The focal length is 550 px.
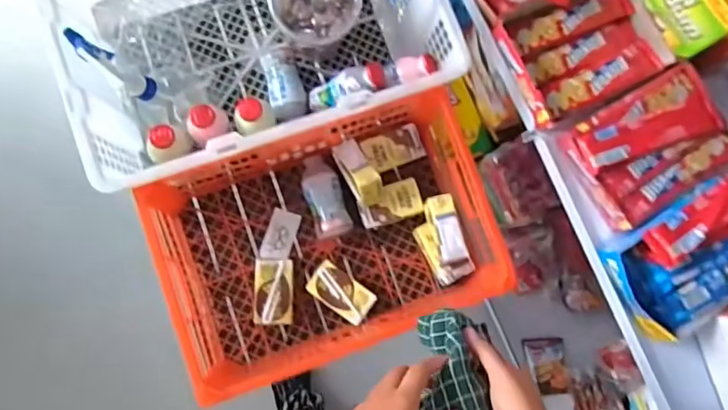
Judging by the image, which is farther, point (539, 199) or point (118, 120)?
point (539, 199)

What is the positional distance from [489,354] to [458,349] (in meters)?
0.03

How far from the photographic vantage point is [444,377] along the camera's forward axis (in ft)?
1.55

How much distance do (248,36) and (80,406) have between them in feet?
3.83

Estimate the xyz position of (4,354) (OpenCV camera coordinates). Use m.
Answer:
(-0.877, 0.364, 1.333)

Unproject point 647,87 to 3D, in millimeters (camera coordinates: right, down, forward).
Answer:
(377, -156, 725)

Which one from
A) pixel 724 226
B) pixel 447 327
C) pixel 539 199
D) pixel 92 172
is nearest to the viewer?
pixel 447 327

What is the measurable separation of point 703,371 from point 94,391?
1.45 m

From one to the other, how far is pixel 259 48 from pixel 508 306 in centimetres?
66.6

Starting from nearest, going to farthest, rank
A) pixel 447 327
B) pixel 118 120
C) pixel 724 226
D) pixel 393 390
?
pixel 393 390 → pixel 447 327 → pixel 724 226 → pixel 118 120

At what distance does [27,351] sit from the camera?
4.552 feet

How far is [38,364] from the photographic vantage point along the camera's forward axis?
140.2 cm

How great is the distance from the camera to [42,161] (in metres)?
1.52

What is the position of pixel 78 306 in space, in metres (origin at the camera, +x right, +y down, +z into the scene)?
(-0.805, 0.285, 1.538)

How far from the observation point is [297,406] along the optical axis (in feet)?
3.52

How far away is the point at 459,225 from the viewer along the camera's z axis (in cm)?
72.5

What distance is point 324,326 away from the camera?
77.4 cm

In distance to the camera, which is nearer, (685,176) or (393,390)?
(393,390)

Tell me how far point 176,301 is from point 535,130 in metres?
0.51

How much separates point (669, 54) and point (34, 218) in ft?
4.95

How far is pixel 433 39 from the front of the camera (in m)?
0.72

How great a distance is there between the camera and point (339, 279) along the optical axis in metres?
0.76
